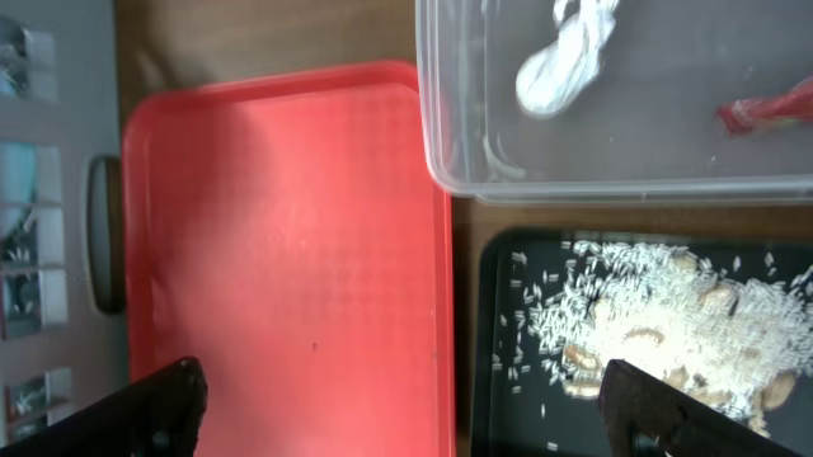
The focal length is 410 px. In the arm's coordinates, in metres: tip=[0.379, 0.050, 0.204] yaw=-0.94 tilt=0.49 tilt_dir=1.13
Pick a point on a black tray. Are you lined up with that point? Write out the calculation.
Black tray: at (512, 432)
Where the gripper would land: (475, 275)
Gap right in the picture ≈ 0.027 m
Gap up in the picture ≈ -0.112 m
Picture right, in the arm's axes = (cos(yaw), sin(yaw)) = (cos(-0.94), sin(-0.94)) = (0.590, -0.808)
Picture up, in the arm's axes = (-sin(yaw), cos(yaw)) = (0.808, 0.590)
Move = gap right × picture right + gap up × picture up = 0.027 × (0.590, -0.808) + (-0.112) × (0.808, 0.590) = (-0.075, -0.088) m
Goal = tip + move = (0.379, 0.050) + (-0.075, -0.088) = (0.304, -0.038) m
Length of the move = √((-0.075)² + (-0.088)²) = 0.116 m
Lined up (within 0.02 m)? 0.116 ≥ 0.02, so no
